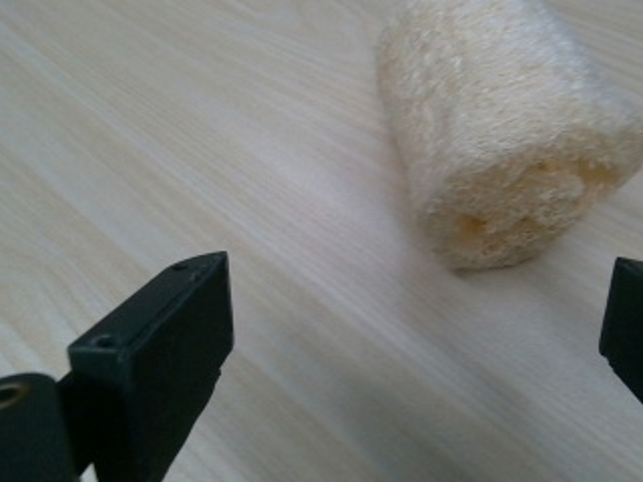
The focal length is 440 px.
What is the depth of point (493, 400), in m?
0.128
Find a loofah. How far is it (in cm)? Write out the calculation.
Location: (505, 131)
Endpoints: (405, 181), (576, 41)
Size in the image = sqrt((576 - 405)**2 + (181 - 41)**2) = 221 px
Physical size ~ 5.5 cm
Depth = focal length * physical size / size in the image = 440 * 5.5 / 221 = 11.0 cm
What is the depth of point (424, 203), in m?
0.111
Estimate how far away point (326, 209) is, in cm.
16.1
